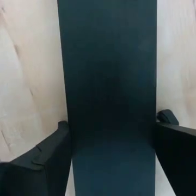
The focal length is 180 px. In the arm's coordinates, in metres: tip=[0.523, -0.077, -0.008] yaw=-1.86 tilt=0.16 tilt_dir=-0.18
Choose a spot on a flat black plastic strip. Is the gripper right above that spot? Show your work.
Flat black plastic strip: pixel (108, 81)
Going straight down, the gripper lands at: (111, 129)
Offset right in the image ≈ -0.004 m
Offset up in the image ≈ 0.030 m
Image right, in the arm's axes = (cos(yaw), sin(yaw)) = (cos(-1.86), sin(-1.86)) = (-0.285, -0.958)
Image up, in the arm's axes = (-sin(yaw), cos(yaw)) = (0.958, -0.285)
Move = offset right · image right + offset up · image up = -0.004 · (-0.285, -0.958) + 0.030 · (0.958, -0.285) = (0.030, -0.005) m
Target = tip + move = (0.523, -0.077) + (0.030, -0.005) = (0.553, -0.082) m
Distance to move = √(0.030² + (-0.005)²) = 0.030 m
Lined up (within 0.02 m)? 0.030 ≥ 0.02, so no
